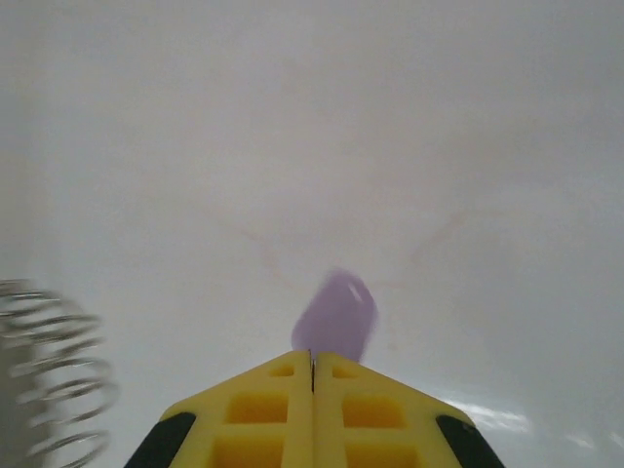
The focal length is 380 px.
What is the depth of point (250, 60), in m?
0.227
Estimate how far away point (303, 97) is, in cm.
21.6
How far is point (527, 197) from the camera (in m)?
0.179
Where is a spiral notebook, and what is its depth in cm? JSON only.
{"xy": [49, 375], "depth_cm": 31.5}
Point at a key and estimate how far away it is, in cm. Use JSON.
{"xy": [336, 314], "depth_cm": 21.8}
